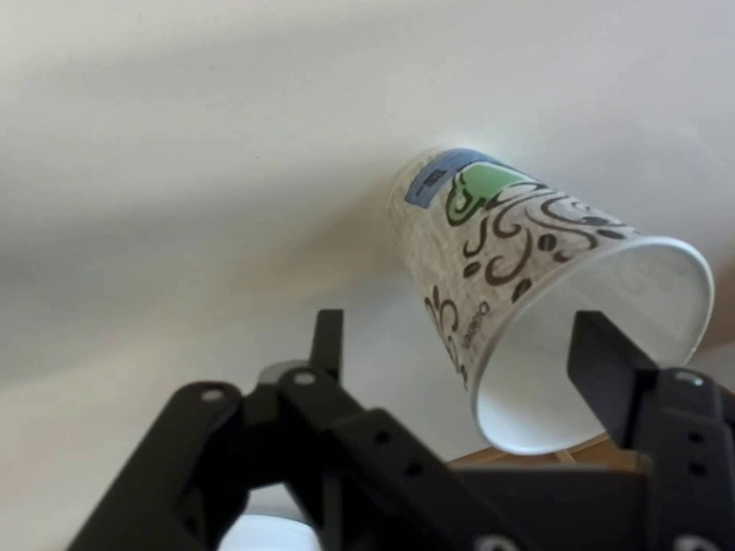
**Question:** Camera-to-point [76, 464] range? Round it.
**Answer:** 28 cm

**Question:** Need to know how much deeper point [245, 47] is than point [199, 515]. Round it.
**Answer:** 11 cm

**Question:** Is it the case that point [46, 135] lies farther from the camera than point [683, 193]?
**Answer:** no

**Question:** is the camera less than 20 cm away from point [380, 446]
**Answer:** yes

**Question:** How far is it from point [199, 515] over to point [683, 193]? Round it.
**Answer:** 31 cm

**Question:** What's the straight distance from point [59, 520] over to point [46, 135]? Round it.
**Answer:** 21 cm

